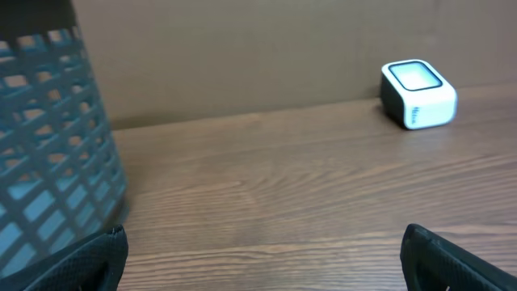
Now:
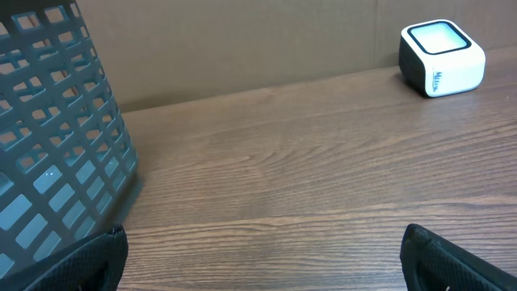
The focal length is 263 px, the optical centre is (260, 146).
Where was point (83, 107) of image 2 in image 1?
[78, 129]
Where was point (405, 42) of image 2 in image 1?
[386, 78]
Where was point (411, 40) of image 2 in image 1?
[391, 76]
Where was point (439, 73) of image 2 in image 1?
[417, 108]
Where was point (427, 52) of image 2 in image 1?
[406, 88]
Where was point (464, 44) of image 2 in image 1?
[437, 83]
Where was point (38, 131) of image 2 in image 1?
[34, 155]
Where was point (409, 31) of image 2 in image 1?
[389, 68]
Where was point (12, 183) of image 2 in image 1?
[3, 211]
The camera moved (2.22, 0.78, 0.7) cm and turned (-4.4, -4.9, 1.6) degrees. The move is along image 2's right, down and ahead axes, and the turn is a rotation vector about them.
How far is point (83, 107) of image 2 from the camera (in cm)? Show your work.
In image 1: (78, 129)
Lens distortion: small
Without the rotation = (78, 129) rotated by (4.4, 4.9, -1.6) degrees = (108, 115)
Parallax in x = 108 - 83 = 25 px
Pixels from centre = 108 - 260 = -152 px
Depth = (focal length · move right - pixels from centre · move ahead) / parallax = (263 · 2.22 - (-152) · 0.7) / 25 = (583.86 - (-106.4)) / 25 = 690.26 / 25 = 27.6 cm
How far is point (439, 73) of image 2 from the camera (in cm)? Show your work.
In image 1: (417, 108)
Lens distortion: small
Without the rotation = (417, 108) rotated by (4.4, 4.9, -1.6) degrees = (450, 79)
Parallax in x = 450 - 439 = 11 px
Pixels from centre = 450 - 260 = 190 px
Depth = (focal length · move right - pixels from centre · move ahead) / parallax = (263 · 2.22 - 190 · 0.7) / 11 = (583.86 - 133) / 11 = 450.86 / 11 = 41.0 cm
